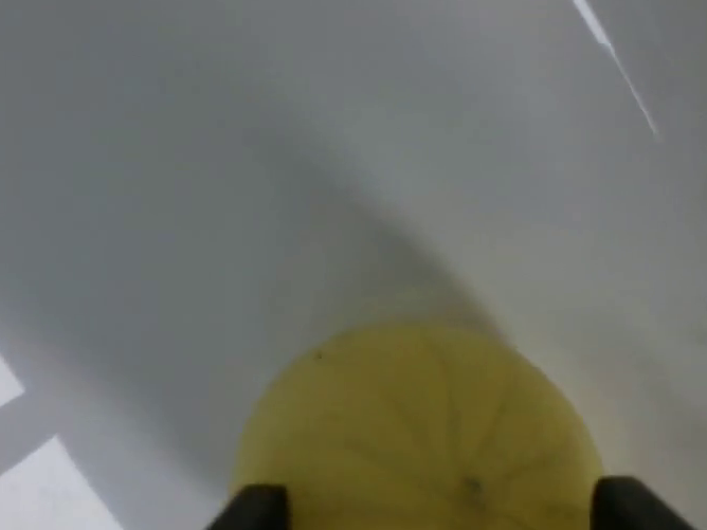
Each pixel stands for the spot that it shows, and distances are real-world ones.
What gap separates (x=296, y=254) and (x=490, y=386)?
48 mm

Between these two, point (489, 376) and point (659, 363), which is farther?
point (659, 363)

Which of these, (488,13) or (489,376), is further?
(488,13)

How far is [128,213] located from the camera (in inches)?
6.38

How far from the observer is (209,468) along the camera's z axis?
16.6 centimetres

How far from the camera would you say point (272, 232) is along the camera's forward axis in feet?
0.520

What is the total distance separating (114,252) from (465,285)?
5.9cm

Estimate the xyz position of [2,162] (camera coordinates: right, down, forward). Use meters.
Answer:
(-0.058, -0.017, 0.164)

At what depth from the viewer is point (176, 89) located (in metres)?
0.158

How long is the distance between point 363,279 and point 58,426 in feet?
0.198

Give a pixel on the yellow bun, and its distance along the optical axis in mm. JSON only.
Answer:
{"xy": [419, 416], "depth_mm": 119}

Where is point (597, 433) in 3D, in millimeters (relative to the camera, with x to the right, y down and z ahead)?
(40, 28, 155)

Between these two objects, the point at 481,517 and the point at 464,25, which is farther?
the point at 464,25

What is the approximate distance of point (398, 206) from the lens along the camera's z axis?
15.4 cm

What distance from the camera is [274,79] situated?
155 mm

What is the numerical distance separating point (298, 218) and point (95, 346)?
0.138 feet

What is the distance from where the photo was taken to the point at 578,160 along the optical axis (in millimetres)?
148

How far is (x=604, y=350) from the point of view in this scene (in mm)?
152
